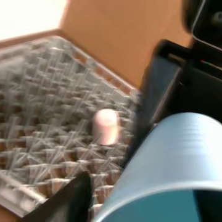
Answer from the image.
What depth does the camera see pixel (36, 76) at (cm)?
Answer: Pixel (36, 76) sits about 64.4 centimetres away.
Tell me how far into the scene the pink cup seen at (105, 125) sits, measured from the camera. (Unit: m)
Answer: Estimated at 0.524 metres.
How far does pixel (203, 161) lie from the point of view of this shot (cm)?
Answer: 6.4 centimetres from the camera.
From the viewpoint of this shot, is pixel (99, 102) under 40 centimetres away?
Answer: No
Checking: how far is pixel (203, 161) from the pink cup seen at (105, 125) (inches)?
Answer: My estimate is 18.2 inches.
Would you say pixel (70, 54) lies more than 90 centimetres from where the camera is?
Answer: No
